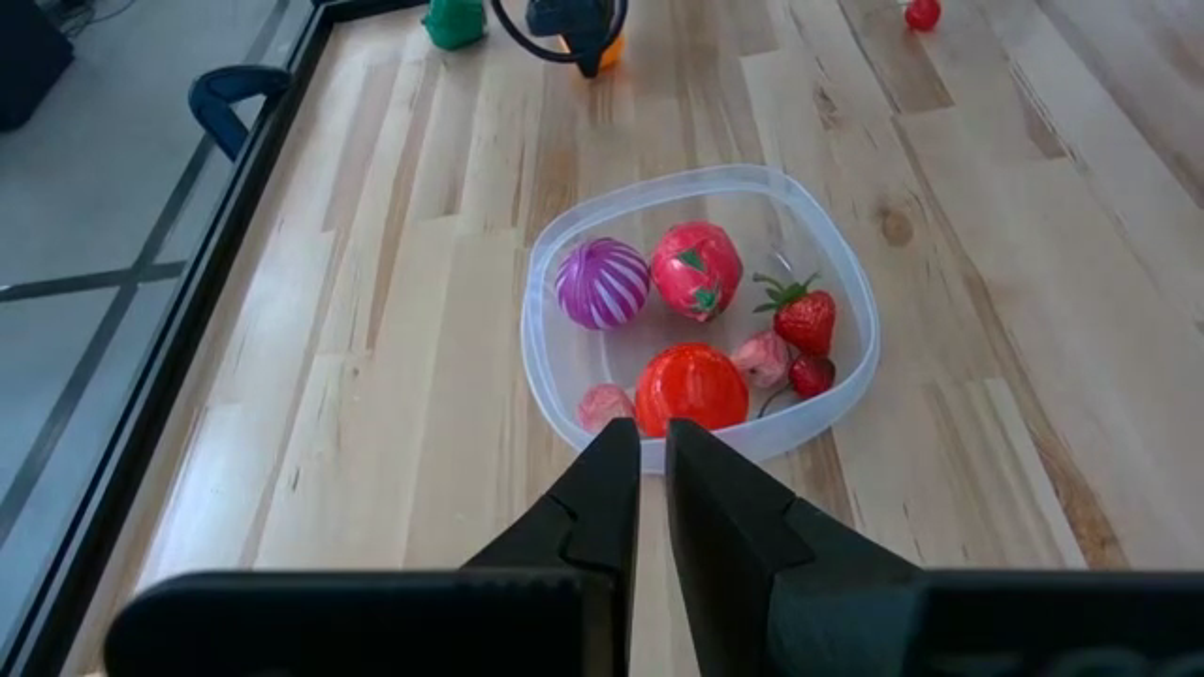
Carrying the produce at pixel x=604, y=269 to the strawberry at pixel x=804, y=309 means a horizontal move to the right in the frame.
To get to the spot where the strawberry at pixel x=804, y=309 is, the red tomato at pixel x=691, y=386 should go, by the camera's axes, 6.3 centimeters to the right, 3.8 centimeters up and 2.9 centimeters forward.
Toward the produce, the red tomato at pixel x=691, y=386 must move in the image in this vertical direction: up.
